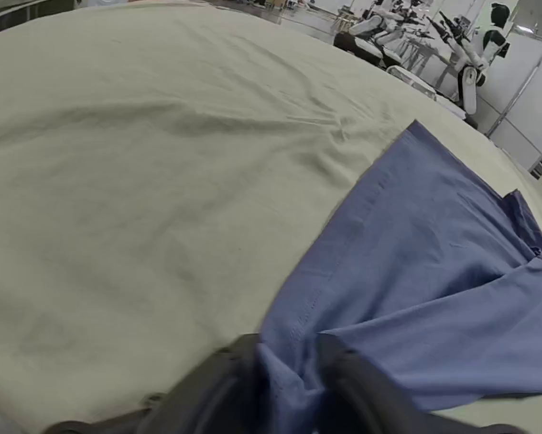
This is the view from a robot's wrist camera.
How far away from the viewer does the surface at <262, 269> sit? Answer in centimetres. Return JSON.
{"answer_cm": 13.8}
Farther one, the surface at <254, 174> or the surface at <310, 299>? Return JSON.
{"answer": "surface at <254, 174>"}
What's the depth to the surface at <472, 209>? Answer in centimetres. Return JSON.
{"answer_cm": 26.2}
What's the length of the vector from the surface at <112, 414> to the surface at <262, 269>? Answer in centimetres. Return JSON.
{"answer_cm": 9.8}
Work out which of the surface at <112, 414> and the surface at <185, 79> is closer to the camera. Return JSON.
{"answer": "surface at <112, 414>"}
